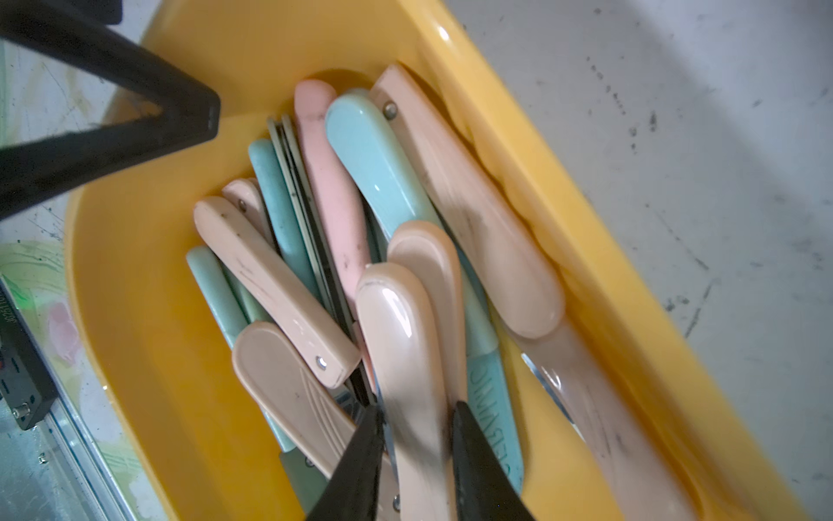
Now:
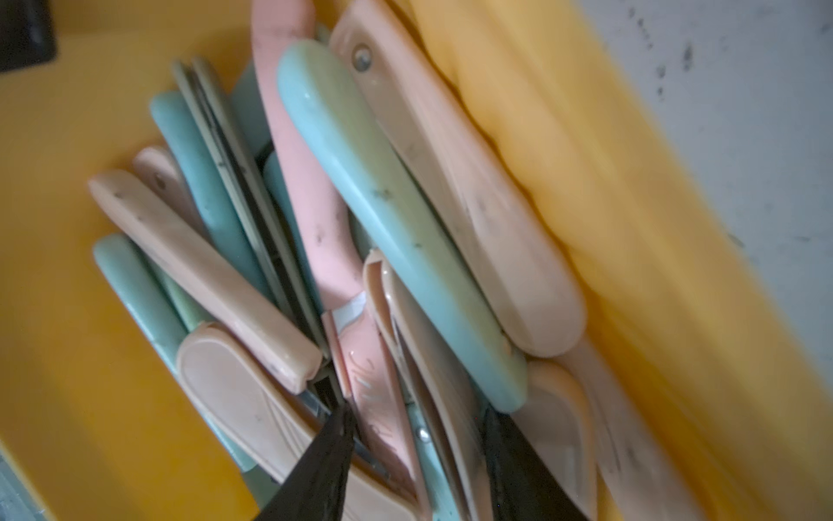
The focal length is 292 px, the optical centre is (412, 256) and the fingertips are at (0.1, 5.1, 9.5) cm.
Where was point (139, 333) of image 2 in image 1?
[215, 325]
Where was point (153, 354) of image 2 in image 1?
[224, 343]
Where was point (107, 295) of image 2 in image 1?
[192, 295]
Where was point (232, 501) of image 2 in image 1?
[270, 477]
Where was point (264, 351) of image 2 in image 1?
[312, 344]
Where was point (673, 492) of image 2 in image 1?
[659, 475]
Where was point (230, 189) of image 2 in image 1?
[299, 215]
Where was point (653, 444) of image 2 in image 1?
[638, 430]
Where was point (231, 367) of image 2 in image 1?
[283, 355]
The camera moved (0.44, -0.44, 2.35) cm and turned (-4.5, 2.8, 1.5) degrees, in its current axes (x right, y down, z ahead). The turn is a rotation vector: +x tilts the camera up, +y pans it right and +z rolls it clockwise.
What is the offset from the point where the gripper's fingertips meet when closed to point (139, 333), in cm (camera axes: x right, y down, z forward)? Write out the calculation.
Match in image 1: (215, 325)
Lens distortion: small
Corrected for the turn = (215, 325) rotated by (4.5, -2.8, -1.5) degrees = (199, 309)
Disparity in x = 199 - 139 = 60 px
Pixels from centre = 199 - 412 = -213 px
Depth = (focal length * move right - pixels from centre * move ahead) / disparity = (292 * 0.44 - (-213) * 2.35) / 60 = (128.48 - (-500.55)) / 60 = 629.03 / 60 = 10.5 cm
Right of the camera ~ -9.9 cm
Down from the camera ~ 2.6 cm
From the fingertips = (right, down, depth) - fingertips = (-9.9, 2.6, 10.5) - (0.1, 5.1, 9.5) = (-10.0, -2.5, 1.0) cm
Between the fingers? no
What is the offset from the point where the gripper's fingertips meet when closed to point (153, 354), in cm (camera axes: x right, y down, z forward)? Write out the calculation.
Match in image 1: (224, 343)
Lens distortion: small
Corrected for the turn = (224, 343) rotated by (4.5, -2.8, -1.5) degrees = (210, 326)
Disparity in x = 210 - 153 = 57 px
Pixels from centre = 210 - 412 = -202 px
Depth = (focal length * move right - pixels from centre * move ahead) / disparity = (292 * 0.44 - (-202) * 2.35) / 57 = (128.48 - (-474.7)) / 57 = 603.18 / 57 = 10.6 cm
Right of the camera ~ -9.4 cm
Down from the camera ~ 3.4 cm
From the fingertips = (right, down, depth) - fingertips = (-9.4, 3.4, 10.6) - (0.1, 5.1, 9.5) = (-9.5, -1.7, 1.1) cm
Between the fingers? no
